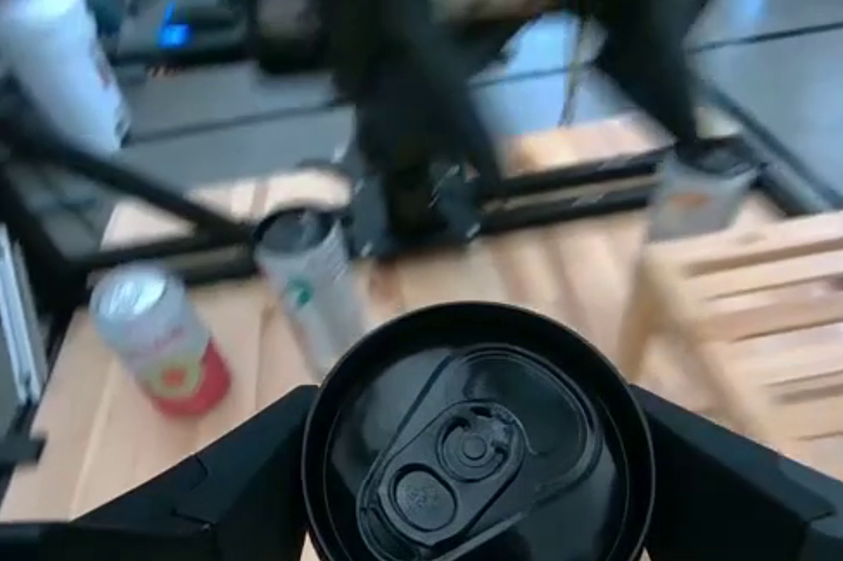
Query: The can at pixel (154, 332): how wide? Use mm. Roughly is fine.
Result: 60
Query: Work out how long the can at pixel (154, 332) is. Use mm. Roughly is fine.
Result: 132
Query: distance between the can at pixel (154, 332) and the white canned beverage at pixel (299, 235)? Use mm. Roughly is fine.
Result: 127
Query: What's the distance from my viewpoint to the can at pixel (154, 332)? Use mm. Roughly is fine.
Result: 392
